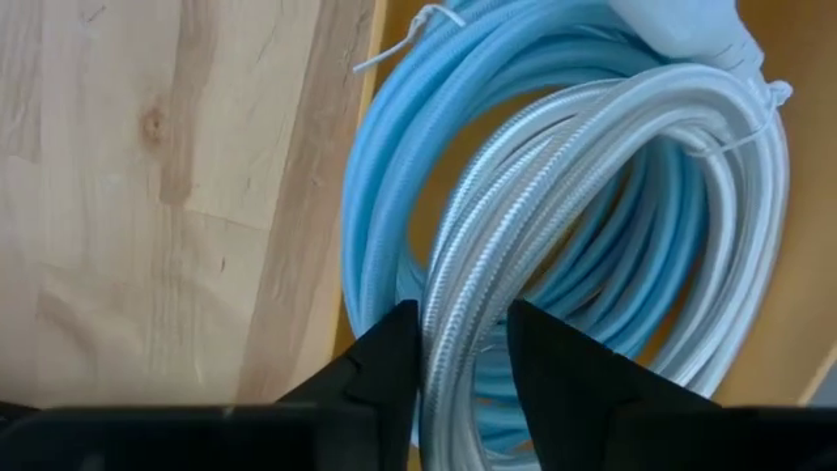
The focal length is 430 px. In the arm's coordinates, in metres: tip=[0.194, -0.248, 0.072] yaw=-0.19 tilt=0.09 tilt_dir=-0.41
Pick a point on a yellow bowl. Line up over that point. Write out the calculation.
Yellow bowl: at (379, 39)
Spot straight below the gripper: (461, 313)
Error right in the image ≈ -0.018 m
Error up in the image ≈ 0.070 m
Image right, in the arm's axes = (cos(yaw), sin(yaw)) = (cos(-0.19), sin(-0.19)) = (0.982, -0.189)
Image up, in the arm's axes = (-sin(yaw), cos(yaw)) = (0.189, 0.982)
Move = error right * image right + error up * image up = -0.018 * (0.982, -0.189) + 0.070 * (0.189, 0.982) = (-0.004, 0.072) m
Target = tip + move = (0.194, -0.248) + (-0.004, 0.072) = (0.190, -0.176) m
Distance to move = sqrt((-0.004)^2 + 0.072^2) = 0.072 m
Lined up before moving (within 0.02 m)? 0.072 >= 0.02, so no
